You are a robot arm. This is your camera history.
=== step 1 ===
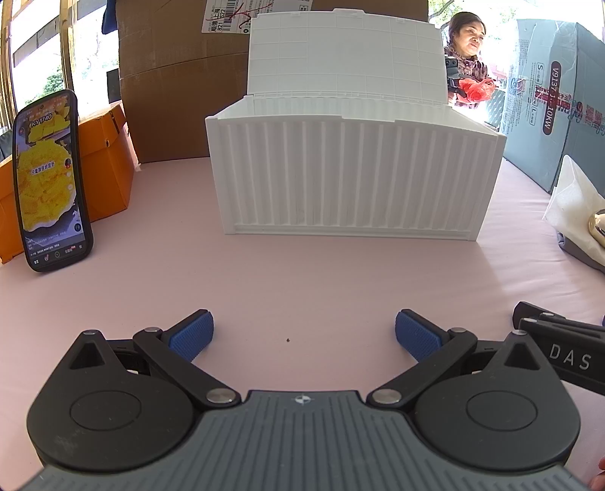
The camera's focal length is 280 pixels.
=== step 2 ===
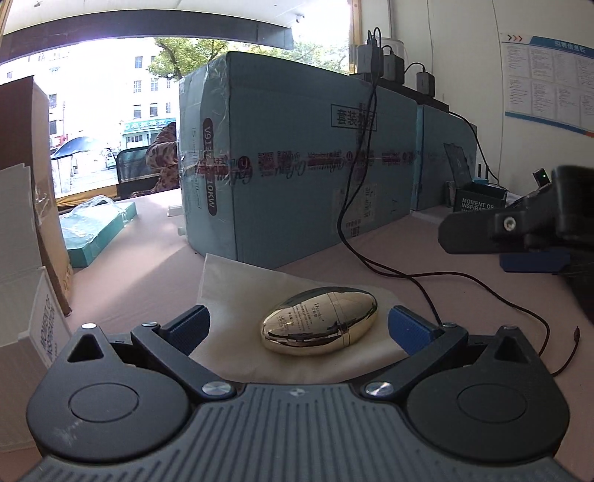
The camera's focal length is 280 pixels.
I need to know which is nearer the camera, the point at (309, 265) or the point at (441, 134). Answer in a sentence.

Looking at the point at (309, 265) and the point at (441, 134), the camera sits closer to the point at (309, 265).

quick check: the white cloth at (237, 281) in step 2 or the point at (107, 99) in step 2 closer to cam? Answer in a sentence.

Of the white cloth at (237, 281) in step 2 and the point at (107, 99) in step 2, the lower depth value goes to the white cloth at (237, 281) in step 2.

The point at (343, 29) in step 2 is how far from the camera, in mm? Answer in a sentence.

The point at (343, 29) in step 2 appears at a camera distance of 2651 mm.

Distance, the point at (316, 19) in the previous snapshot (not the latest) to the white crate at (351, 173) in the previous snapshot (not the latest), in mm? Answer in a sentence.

The direct distance between the point at (316, 19) in the previous snapshot (not the latest) and the white crate at (351, 173) in the previous snapshot (not the latest) works out to 198 mm.

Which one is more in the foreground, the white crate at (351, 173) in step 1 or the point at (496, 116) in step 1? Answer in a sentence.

In the comparison between the white crate at (351, 173) in step 1 and the point at (496, 116) in step 1, the closer to the camera is the white crate at (351, 173) in step 1.

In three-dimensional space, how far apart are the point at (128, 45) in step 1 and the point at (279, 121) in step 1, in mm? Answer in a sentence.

The estimated distance from the point at (279, 121) in step 1 to the point at (128, 45) in step 1 is 324 mm.

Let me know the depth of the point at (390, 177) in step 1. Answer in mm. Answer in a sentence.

The camera is separated from the point at (390, 177) in step 1 by 193 mm.

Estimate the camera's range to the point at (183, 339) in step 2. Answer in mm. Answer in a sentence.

From the lens, the point at (183, 339) in step 2 is about 112 mm away.

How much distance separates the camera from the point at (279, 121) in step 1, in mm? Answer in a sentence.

The range from the camera to the point at (279, 121) in step 1 is 172 mm.

